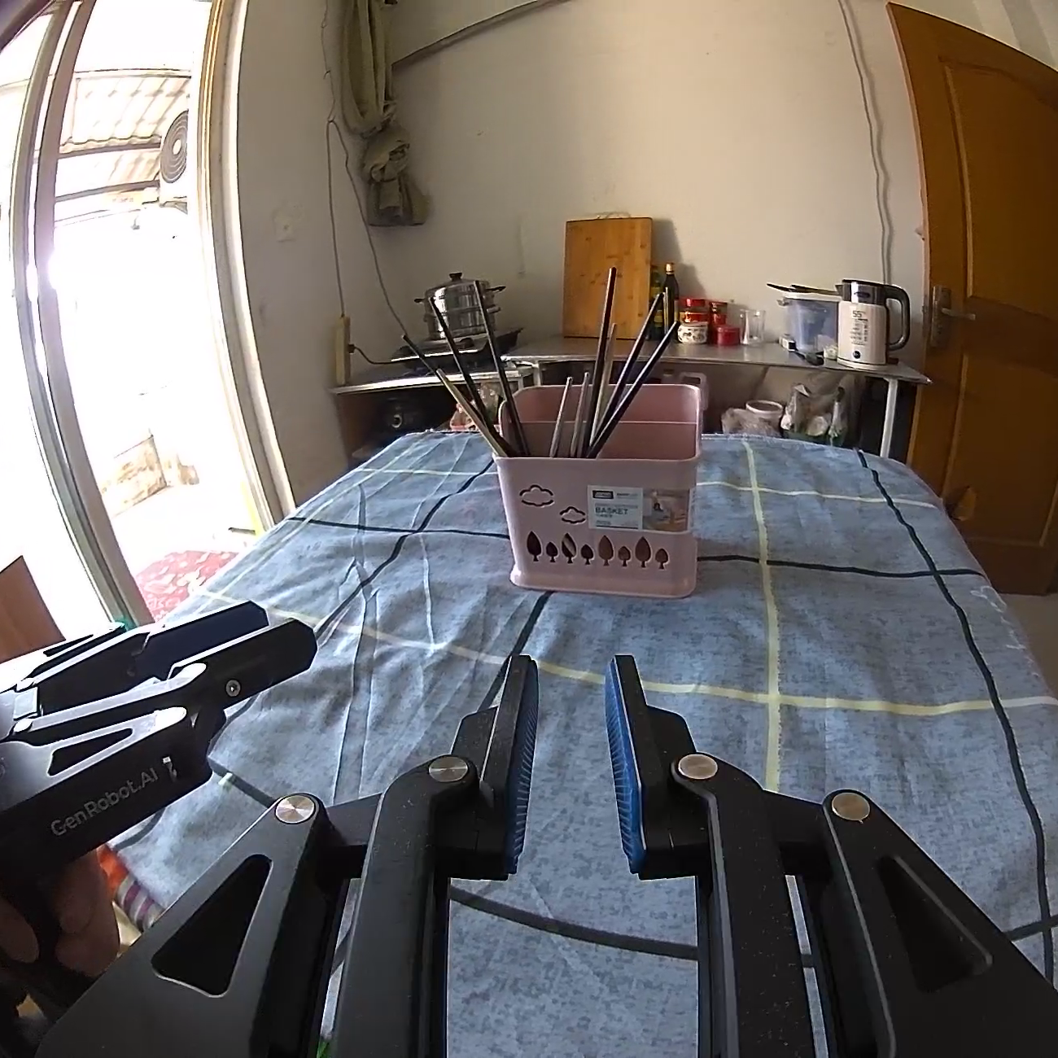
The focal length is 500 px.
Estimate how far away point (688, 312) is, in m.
1.488
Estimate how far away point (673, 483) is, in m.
0.329
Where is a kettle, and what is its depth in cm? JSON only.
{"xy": [866, 343], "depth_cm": 104.6}
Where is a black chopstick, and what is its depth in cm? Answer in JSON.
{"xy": [622, 405], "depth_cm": 31.7}
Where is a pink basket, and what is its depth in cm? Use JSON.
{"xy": [609, 523], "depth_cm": 35.8}
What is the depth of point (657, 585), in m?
0.374
